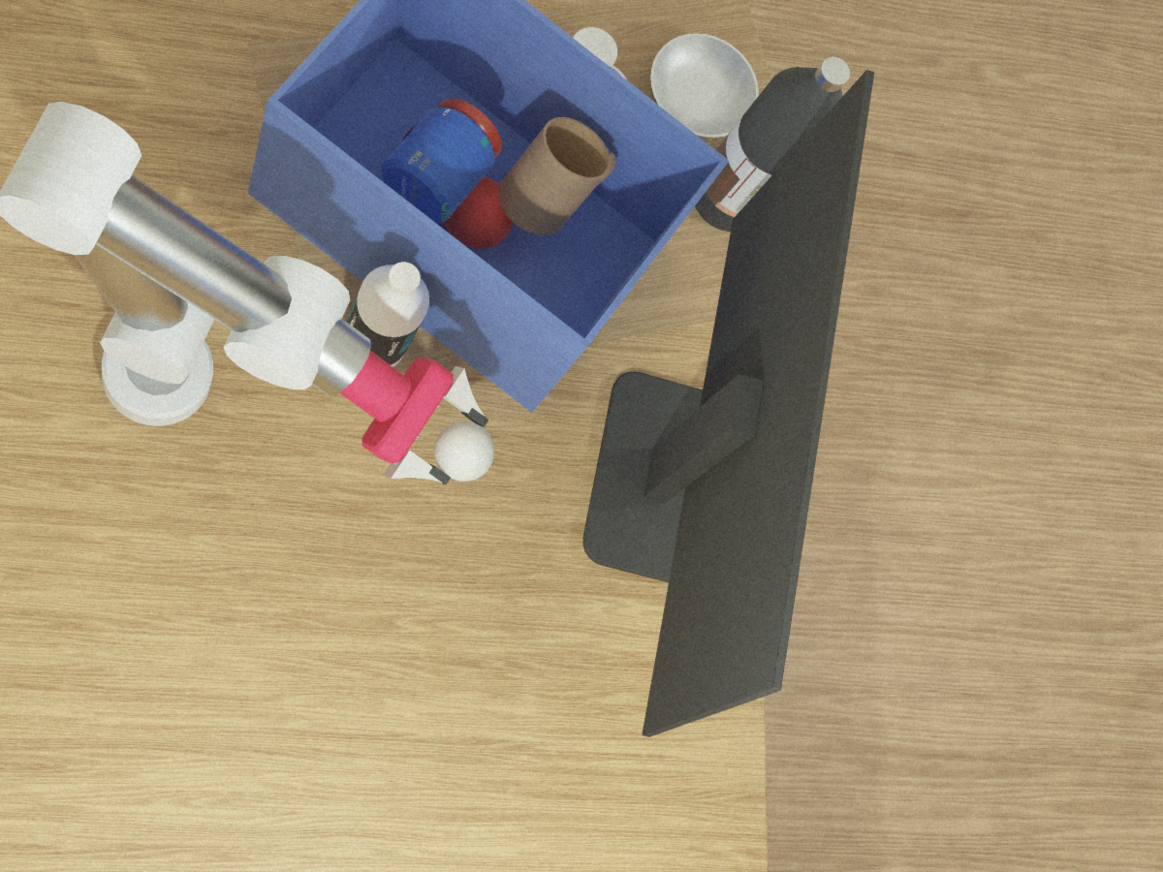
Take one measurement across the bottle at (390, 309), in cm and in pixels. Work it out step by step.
True size: about 6.8 cm
Edge pixels: (358, 292), (420, 325)
Size in the image = sqrt((420 - 358)^2 + (325 - 292)^2) = 70 px
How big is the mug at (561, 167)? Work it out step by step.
True size: about 12.4 cm
Edge pixels: (513, 220), (593, 132)
Size in the image = sqrt((593 - 513)^2 + (220 - 132)^2) = 119 px
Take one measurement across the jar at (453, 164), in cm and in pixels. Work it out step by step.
True size: about 8.3 cm
Edge pixels: (412, 130), (476, 183)
Size in the image = sqrt((476 - 412)^2 + (183 - 130)^2) = 83 px
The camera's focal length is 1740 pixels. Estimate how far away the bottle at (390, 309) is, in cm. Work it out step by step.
Depth = focal length * true size / size in the image = 1740 * 6.8 / 70 = 169.0 cm
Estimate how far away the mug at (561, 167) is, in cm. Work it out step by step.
Depth = focal length * true size / size in the image = 1740 * 12.4 / 119 = 181.3 cm
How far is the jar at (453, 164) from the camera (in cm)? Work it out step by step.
Depth = focal length * true size / size in the image = 1740 * 8.3 / 83 = 174.0 cm
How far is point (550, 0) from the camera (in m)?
2.764
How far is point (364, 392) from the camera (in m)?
1.564
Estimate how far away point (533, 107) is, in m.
1.874
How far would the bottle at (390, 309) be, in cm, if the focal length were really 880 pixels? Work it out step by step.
Depth = focal length * true size / size in the image = 880 * 6.8 / 70 = 85.5 cm
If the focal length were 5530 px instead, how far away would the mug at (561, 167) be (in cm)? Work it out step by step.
Depth = focal length * true size / size in the image = 5530 * 12.4 / 119 = 576.2 cm
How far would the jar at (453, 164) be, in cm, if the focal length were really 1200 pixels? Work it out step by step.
Depth = focal length * true size / size in the image = 1200 * 8.3 / 83 = 120.0 cm
